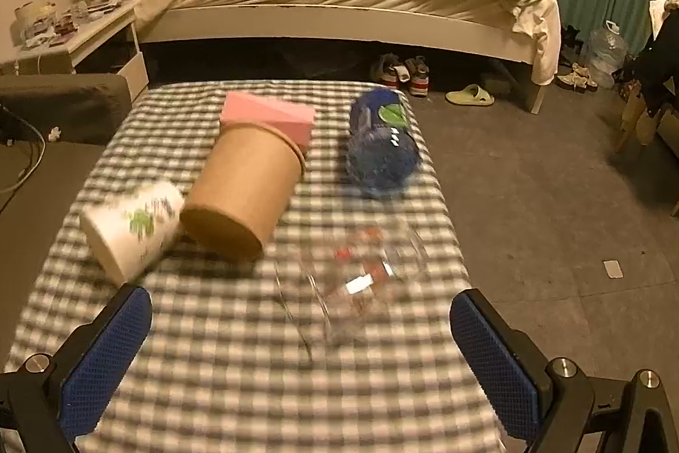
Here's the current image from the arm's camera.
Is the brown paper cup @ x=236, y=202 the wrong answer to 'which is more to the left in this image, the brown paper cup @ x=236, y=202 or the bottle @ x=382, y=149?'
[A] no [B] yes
[A] no
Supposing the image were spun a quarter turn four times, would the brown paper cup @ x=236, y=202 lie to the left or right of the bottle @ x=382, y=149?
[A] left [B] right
[A] left
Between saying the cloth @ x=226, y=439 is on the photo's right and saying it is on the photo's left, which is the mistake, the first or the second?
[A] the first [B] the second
[A] the first
